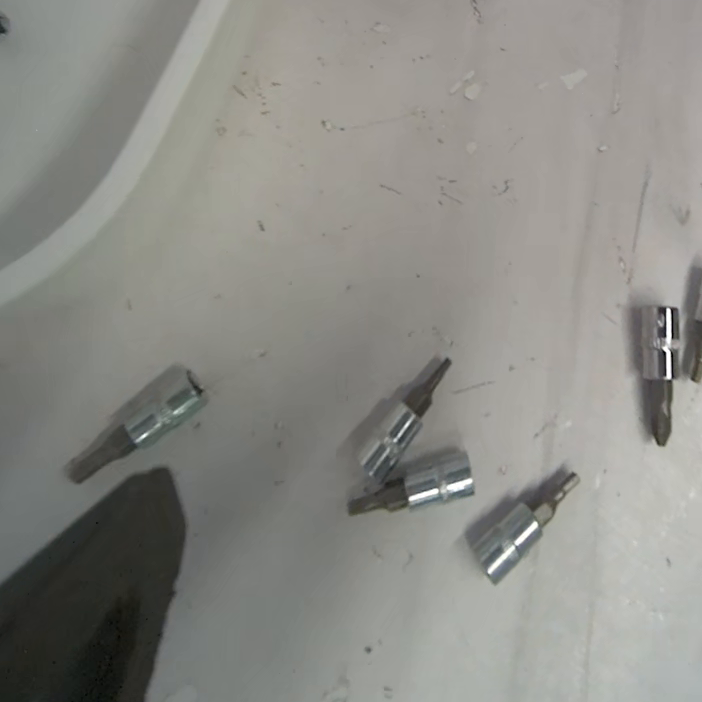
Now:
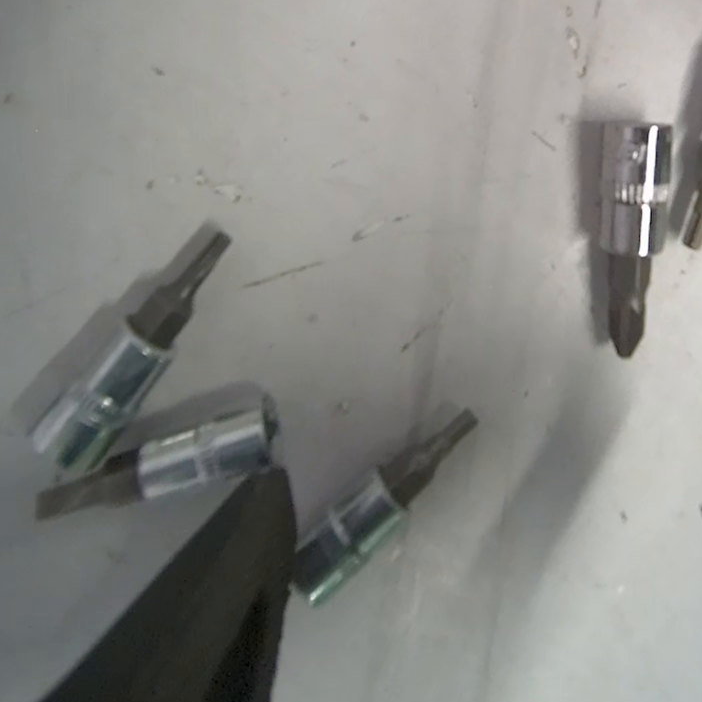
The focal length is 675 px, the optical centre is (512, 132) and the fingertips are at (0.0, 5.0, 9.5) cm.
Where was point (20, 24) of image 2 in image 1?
[357, 251]
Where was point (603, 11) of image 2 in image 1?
[637, 248]
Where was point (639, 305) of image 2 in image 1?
[667, 411]
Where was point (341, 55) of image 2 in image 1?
[504, 269]
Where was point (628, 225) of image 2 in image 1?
[658, 362]
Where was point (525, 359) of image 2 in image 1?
[604, 446]
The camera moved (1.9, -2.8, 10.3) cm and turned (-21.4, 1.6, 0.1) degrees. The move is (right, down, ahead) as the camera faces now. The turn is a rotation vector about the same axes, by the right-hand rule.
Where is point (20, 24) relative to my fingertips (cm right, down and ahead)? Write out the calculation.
Same point in image 1: (357, 251)
Lens distortion: small
With the camera's turn undone = (357, 251) rotated by (21.4, -1.6, -0.1) degrees = (336, -4)
Shift in x = 336 - 20 = 316 px
Pixels from centre = 336 - 512 = -176 px
Depth = (focal length * move right - pixels from centre * move ahead) / shift = (675 * 1.9 - (-176) * 10.3) / 316 = (1282.5 - (-1812.8)) / 316 = 3095.3 / 316 = 9.8 cm
Right of the camera = (x - centre x) * depth / focal length = (20 - 512) * 9.8 / 675 = -7.1 cm
Down from the camera = (y - centre y) * depth / focal length = (24 - 132) * 9.8 / 675 = -1.6 cm
Offset = (right, down, depth) - fingertips = (-7.1, -1.6, 9.8) - (0.0, 5.0, 9.5) = (-7.1, -6.6, 0.3) cm
Between the fingers? no
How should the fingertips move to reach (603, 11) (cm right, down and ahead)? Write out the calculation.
Same point in image 1: (637, 248)
Lens distortion: small, but non-square pixels can throw off triangulation
Estimated depth ≈ 11.8 cm
Right of the camera = (x - centre x) * depth / focal length = (603 - 512) * 11.8 / 675 = 1.6 cm
Down from the camera = (y - centre y) * depth / focal length = (11 - 132) * 11.8 / 675 = -2.1 cm
Offset = (right, down, depth) - fingertips = (1.6, -2.1, 11.8) - (0.0, 5.0, 9.5) = (1.6, -7.1, 2.3) cm
Between the fingers? no
